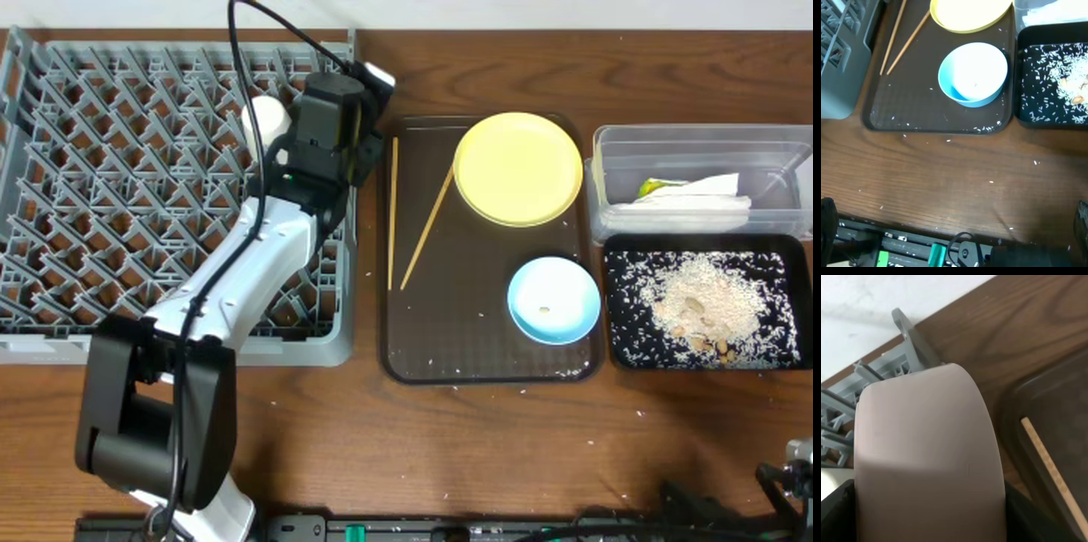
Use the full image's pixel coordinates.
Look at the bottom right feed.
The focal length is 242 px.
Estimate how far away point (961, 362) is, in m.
0.298
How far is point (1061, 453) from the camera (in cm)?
21.3
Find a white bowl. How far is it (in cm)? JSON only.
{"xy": [922, 445], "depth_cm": 8.2}
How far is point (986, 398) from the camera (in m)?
0.266
